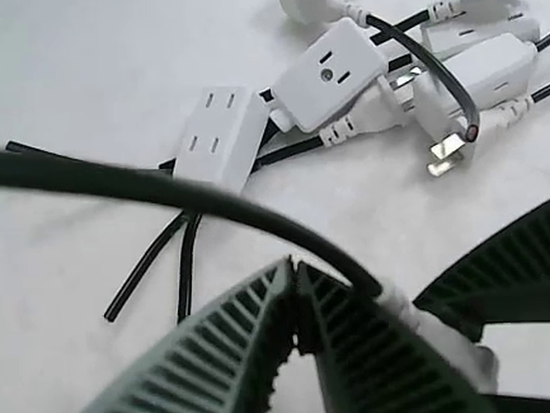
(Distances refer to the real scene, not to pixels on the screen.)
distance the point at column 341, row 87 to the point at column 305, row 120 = 0.8in
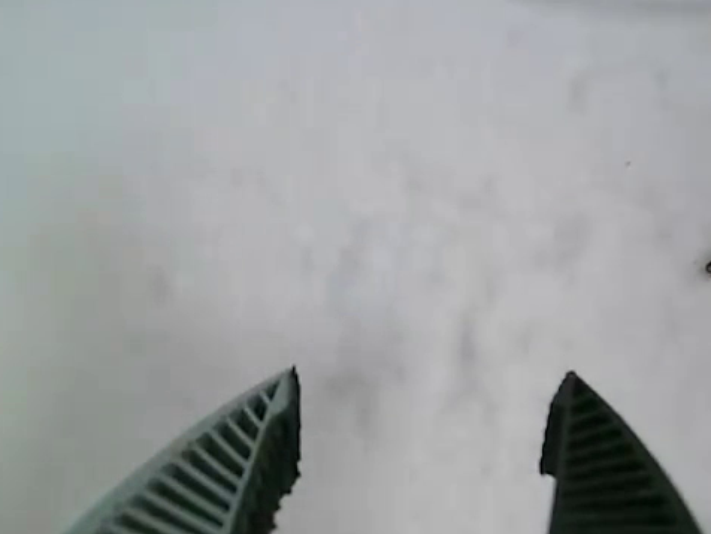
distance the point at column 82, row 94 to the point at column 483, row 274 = 5.1in
